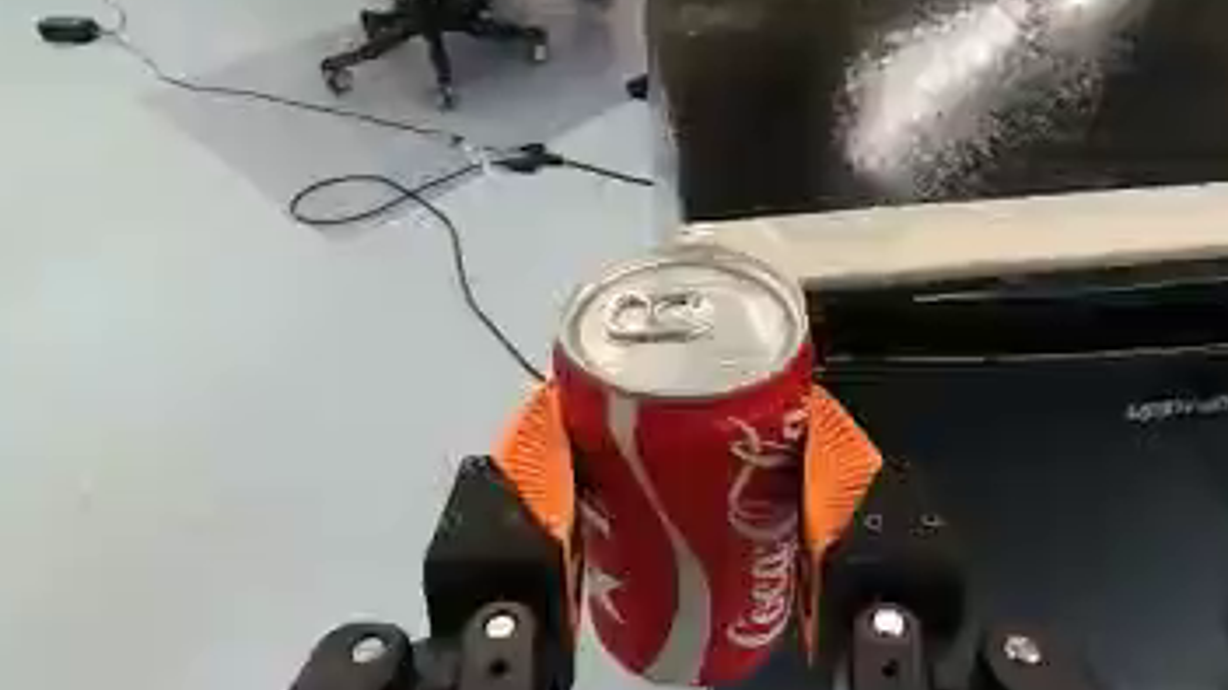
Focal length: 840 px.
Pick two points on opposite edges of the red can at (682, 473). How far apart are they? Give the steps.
Actual size ~ 11.1 cm
Opposite edges: (682, 250), (682, 681)
Size in pixels = 681 - 250 = 431 px
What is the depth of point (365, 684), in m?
0.119
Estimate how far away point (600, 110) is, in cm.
220.1
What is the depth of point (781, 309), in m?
0.188
